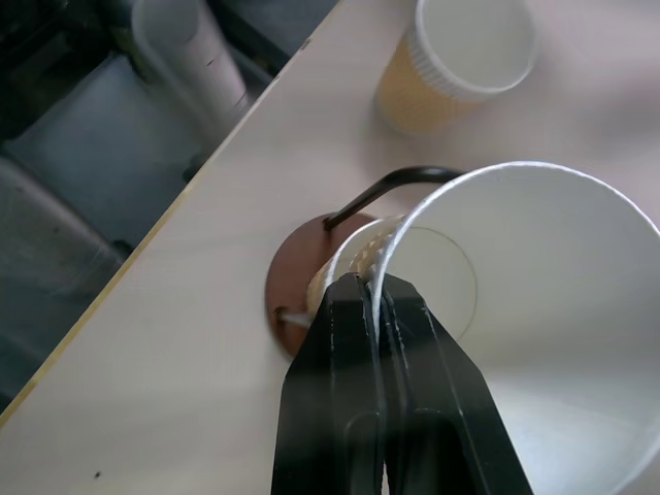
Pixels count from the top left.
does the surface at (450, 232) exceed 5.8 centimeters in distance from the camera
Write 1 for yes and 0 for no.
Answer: 1
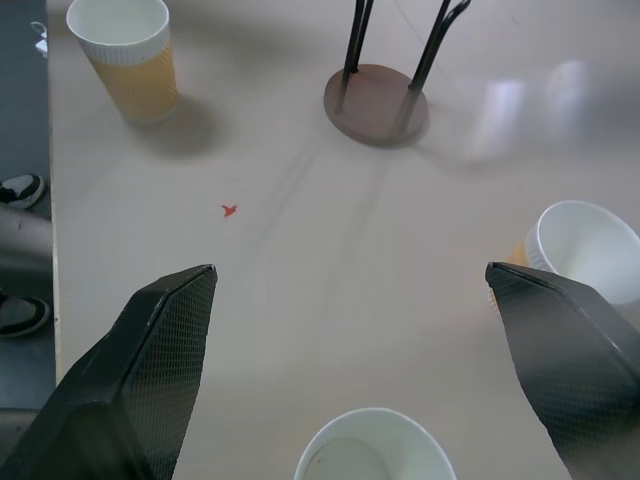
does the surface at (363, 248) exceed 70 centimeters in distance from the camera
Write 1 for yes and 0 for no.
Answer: 0
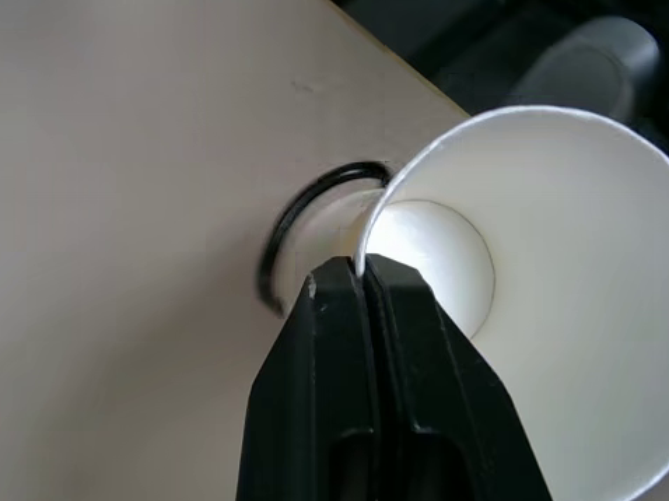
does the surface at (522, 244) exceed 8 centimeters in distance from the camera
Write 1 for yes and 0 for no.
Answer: 1
